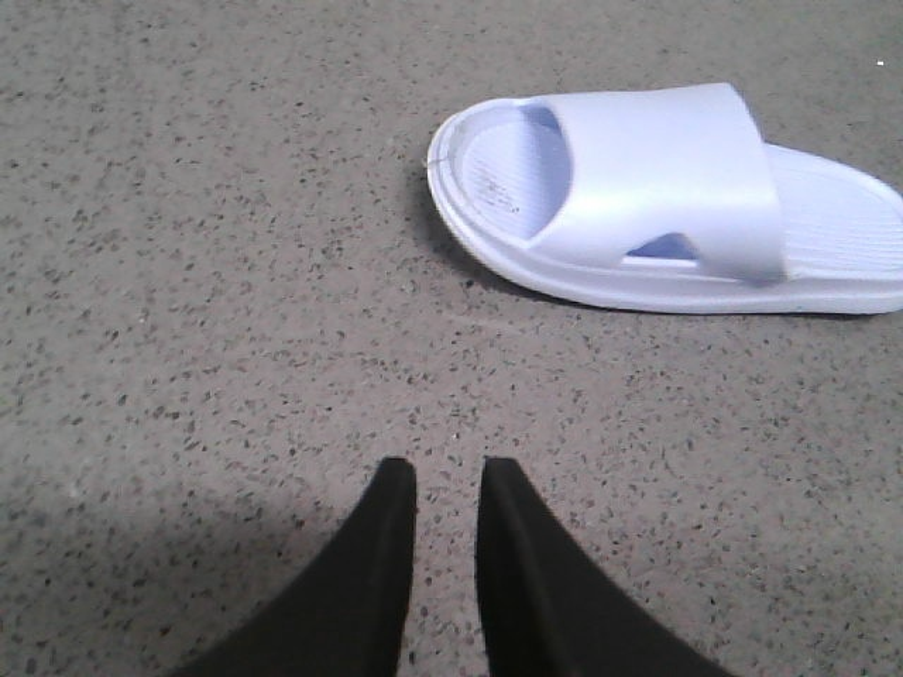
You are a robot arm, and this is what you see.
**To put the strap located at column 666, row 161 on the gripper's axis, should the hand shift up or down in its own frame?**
Up

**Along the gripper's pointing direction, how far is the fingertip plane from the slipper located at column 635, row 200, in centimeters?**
15.1 cm

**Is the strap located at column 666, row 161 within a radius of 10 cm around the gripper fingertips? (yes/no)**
No

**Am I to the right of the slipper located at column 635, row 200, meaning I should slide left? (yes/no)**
No

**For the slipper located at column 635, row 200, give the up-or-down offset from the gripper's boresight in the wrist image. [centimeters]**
Up: 2.1 cm

